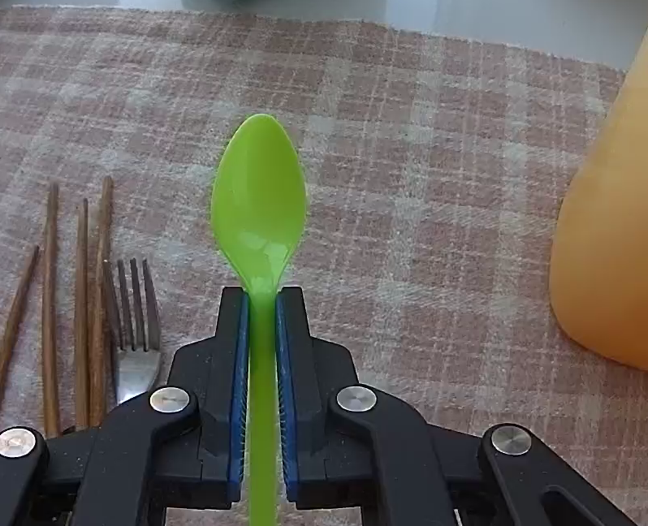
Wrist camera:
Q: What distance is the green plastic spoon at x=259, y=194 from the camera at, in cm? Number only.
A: 13.1
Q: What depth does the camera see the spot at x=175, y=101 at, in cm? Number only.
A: 24.1
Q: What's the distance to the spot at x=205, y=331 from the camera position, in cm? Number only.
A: 20.0
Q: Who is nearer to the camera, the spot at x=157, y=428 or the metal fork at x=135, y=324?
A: spot at x=157, y=428
